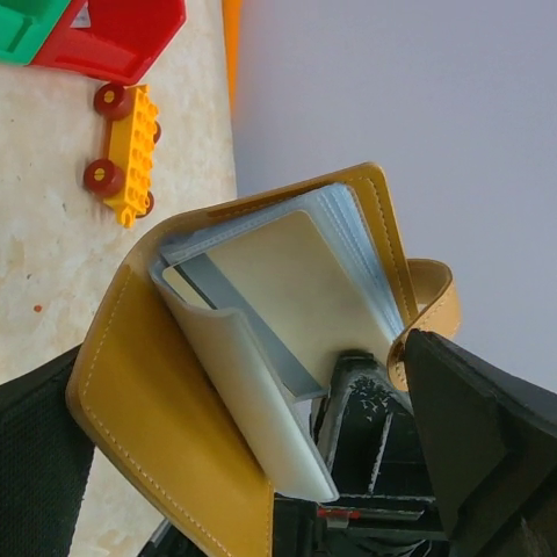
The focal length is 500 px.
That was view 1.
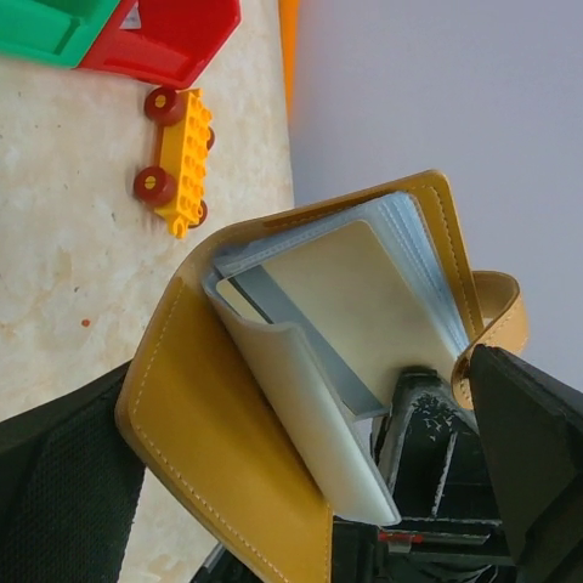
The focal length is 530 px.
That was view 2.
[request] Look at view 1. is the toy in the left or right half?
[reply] Left.
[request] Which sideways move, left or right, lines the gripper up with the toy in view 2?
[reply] Left.
